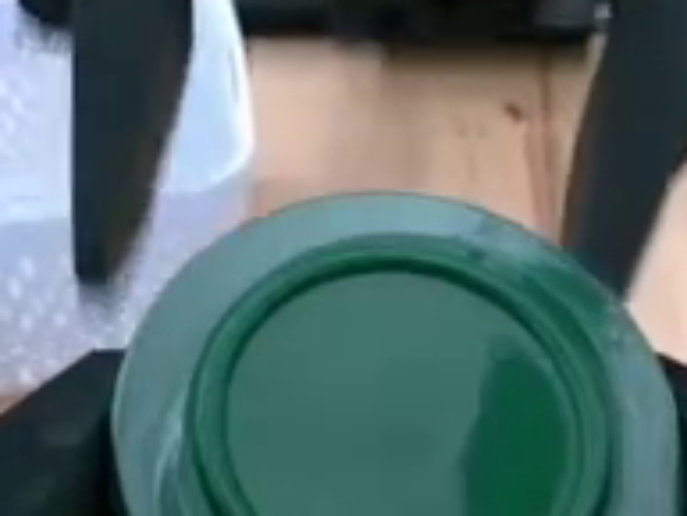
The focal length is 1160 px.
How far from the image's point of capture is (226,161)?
406 mm

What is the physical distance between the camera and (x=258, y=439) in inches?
3.44

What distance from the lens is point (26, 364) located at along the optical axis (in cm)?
33.7

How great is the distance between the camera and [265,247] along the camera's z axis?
97mm

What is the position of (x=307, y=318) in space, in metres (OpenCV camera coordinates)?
(-0.003, 0.005, 0.093)

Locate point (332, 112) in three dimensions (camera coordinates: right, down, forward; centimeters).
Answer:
(-0.6, -6.7, 52.4)

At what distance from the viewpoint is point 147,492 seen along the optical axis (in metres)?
0.086

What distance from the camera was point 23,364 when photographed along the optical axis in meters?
0.337

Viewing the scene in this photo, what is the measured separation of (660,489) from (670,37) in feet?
0.245

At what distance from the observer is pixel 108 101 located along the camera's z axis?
139 millimetres

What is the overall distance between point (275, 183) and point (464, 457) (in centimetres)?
40.1

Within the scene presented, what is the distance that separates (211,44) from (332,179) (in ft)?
0.263

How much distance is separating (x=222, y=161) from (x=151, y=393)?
320mm

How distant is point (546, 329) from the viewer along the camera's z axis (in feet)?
0.307

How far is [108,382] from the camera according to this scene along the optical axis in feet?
0.321

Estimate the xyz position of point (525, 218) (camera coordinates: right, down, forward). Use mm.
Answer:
(71, -16, 459)
